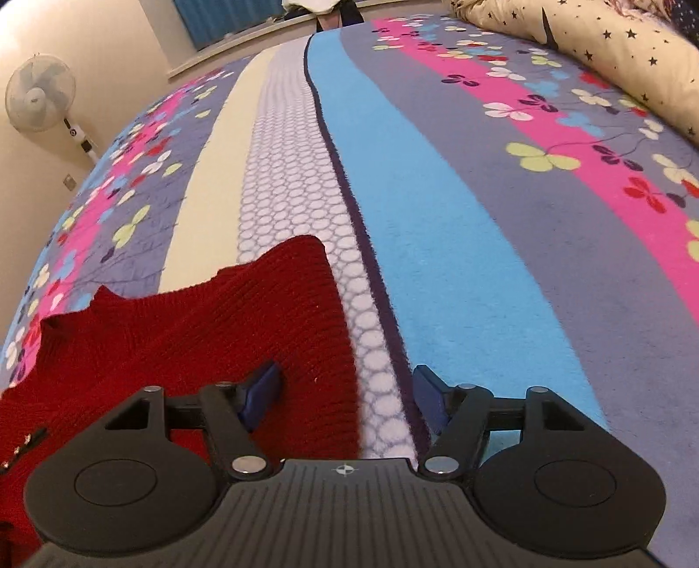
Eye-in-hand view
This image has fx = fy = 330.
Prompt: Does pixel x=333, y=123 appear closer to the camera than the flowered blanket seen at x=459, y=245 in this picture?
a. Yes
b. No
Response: b

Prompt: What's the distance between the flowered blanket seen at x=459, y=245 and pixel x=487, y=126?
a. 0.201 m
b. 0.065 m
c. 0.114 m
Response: a

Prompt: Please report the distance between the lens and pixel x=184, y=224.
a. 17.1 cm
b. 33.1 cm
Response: b

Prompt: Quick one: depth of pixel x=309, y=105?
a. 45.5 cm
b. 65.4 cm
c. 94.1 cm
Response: a

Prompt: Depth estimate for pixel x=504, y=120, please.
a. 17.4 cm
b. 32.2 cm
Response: b

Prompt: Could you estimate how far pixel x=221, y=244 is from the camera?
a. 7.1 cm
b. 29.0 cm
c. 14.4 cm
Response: b

